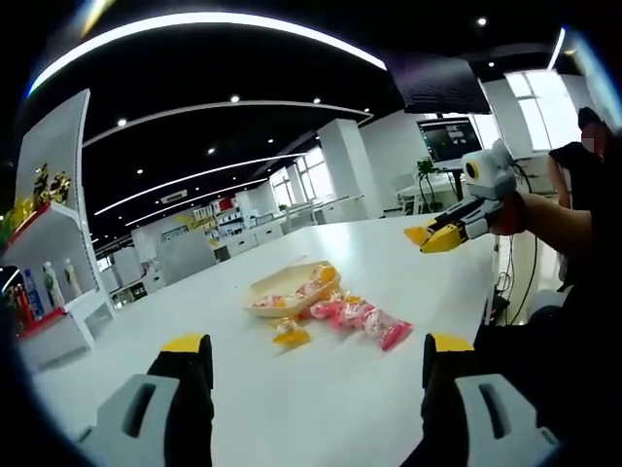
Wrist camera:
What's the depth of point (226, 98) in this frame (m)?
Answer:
approximately 2.36 meters
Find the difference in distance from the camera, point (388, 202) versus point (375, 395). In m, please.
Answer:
approximately 4.90 meters
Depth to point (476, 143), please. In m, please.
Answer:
approximately 0.73 meters
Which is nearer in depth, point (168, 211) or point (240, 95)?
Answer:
point (240, 95)
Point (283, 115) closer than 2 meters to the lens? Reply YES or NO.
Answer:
NO
